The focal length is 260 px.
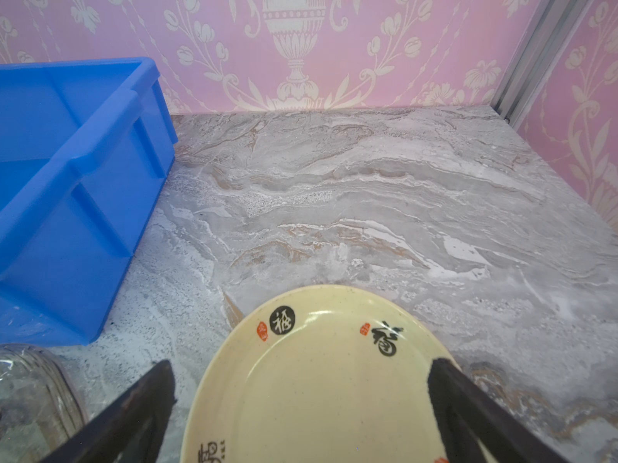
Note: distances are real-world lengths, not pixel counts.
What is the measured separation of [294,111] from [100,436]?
394mm

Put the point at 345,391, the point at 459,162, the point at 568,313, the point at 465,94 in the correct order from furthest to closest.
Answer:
the point at 465,94, the point at 459,162, the point at 568,313, the point at 345,391

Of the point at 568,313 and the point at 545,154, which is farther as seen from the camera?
the point at 545,154

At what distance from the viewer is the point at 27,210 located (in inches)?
4.61

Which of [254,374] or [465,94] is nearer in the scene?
[254,374]

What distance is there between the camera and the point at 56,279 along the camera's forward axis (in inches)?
5.49

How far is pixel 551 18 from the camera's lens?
0.33m

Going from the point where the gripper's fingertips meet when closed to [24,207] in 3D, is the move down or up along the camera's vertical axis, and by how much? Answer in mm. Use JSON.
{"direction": "up", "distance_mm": 60}

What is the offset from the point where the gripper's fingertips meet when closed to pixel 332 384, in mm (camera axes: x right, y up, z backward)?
(17, -39, -66)

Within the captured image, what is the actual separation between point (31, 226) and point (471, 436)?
193 mm

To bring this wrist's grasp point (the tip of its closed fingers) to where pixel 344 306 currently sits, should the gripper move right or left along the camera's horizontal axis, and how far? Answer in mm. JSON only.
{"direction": "right", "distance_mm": 28}

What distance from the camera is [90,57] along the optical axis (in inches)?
14.16

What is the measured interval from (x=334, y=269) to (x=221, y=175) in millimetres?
167

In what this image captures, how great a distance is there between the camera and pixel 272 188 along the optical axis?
10.88 inches

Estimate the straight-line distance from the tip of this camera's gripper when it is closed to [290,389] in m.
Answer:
0.08

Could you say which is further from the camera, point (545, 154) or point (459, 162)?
point (545, 154)

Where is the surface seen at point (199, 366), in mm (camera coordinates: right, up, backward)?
(-71, -82, -167)

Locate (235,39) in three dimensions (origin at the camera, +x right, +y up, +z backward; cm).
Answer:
(-10.2, 24.8, -35.1)

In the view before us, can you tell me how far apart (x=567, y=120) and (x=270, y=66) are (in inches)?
15.67

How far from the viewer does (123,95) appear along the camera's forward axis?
19.2 cm

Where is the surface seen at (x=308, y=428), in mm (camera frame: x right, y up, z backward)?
(-1, -104, -148)

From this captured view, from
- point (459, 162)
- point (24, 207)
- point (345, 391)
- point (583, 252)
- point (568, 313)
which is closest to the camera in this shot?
point (24, 207)

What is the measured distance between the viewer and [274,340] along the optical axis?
0.570 ft

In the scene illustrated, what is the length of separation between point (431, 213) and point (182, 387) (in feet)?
0.79

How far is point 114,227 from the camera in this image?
0.616 ft

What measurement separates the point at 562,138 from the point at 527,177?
0.416 ft

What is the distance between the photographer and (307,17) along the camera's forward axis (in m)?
0.34
